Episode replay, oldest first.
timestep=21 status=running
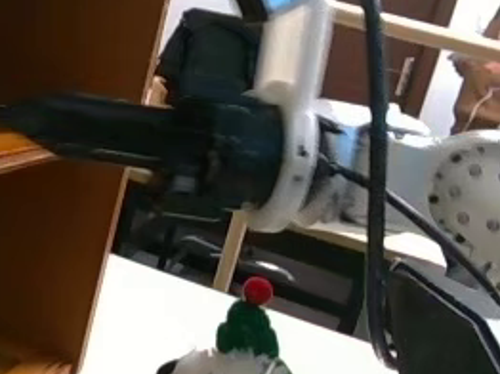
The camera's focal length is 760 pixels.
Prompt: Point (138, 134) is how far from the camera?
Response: 11.7 in.

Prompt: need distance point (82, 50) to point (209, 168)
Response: 6.7 in.

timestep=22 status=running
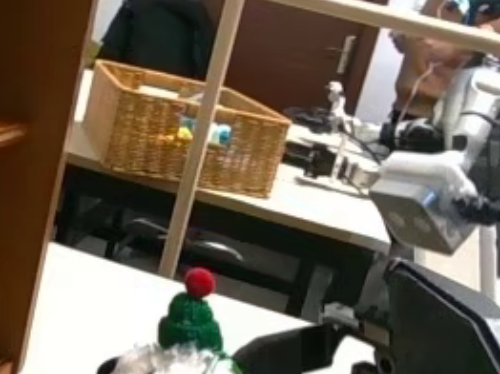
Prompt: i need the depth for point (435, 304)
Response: 4.0 in.

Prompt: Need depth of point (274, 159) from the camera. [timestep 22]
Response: 46.0 in.

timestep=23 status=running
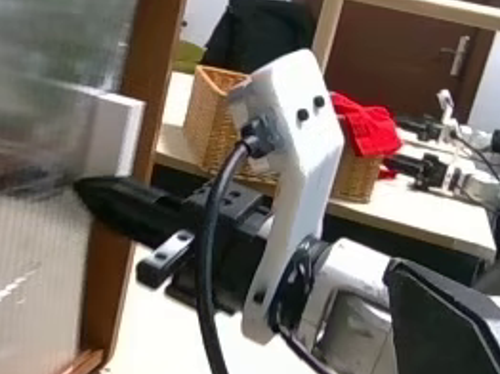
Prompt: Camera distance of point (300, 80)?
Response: 13.0 in.

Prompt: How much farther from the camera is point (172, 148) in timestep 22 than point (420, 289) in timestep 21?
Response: 40.1 in.

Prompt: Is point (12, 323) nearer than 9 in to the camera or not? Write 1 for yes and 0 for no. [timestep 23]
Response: 0

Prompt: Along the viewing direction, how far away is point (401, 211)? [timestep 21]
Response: 13.1 in.

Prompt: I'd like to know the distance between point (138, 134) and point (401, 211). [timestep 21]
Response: 4.7 in.

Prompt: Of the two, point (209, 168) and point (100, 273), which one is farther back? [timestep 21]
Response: Point (100, 273).

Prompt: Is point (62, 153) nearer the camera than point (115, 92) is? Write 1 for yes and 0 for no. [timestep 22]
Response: 1

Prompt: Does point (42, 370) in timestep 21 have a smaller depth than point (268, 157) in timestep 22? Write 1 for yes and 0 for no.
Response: 1

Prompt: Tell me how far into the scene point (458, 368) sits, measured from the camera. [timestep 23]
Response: 3.7 in.

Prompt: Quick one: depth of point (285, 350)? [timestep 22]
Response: 17.6 in.

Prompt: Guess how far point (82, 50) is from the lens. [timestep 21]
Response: 17.0 in.

